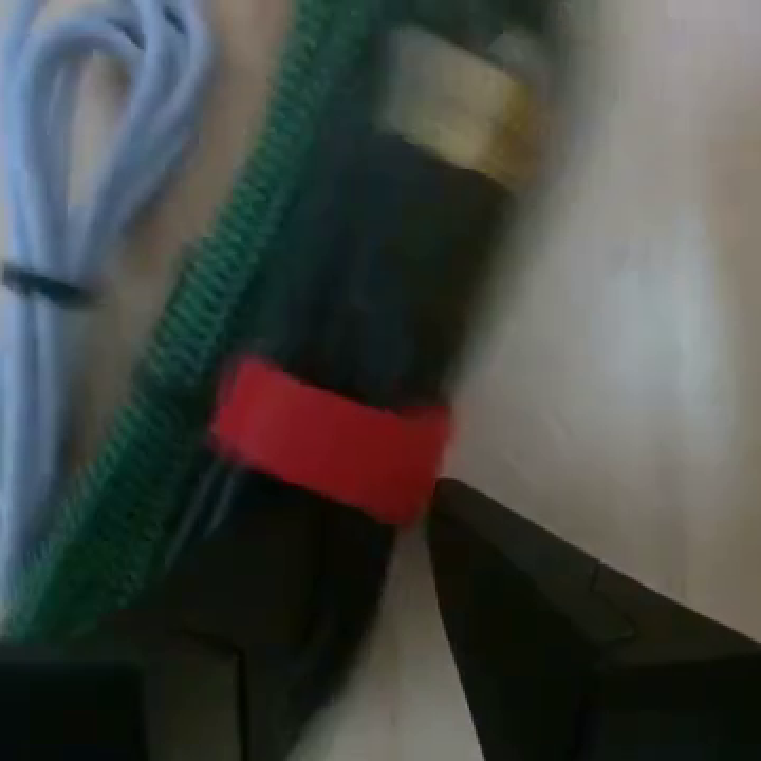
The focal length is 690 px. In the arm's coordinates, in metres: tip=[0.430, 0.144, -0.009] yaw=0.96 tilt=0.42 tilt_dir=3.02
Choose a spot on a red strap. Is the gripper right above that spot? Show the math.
Red strap: at (339, 447)
Spot straight below the gripper: (369, 505)
Offset right in the picture: about -0.002 m
Offset up in the picture: about 0.011 m
Picture right, in the arm's axes = (cos(yaw), sin(yaw)) = (cos(0.96), sin(0.96)) = (0.574, 0.819)
Picture up, in the arm's axes = (-sin(yaw), cos(yaw)) = (-0.819, 0.574)
Move = offset right * picture right + offset up * picture up = -0.002 * (0.574, 0.819) + 0.011 * (-0.819, 0.574) = (-0.010, 0.005) m
Target = tip + move = (0.430, 0.144) + (-0.010, 0.005) = (0.420, 0.149) m
Distance to move = sqrt((-0.010)^2 + 0.005^2) = 0.011 m
Lined up (within 0.02 m)? 0.011 < 0.02, so yes
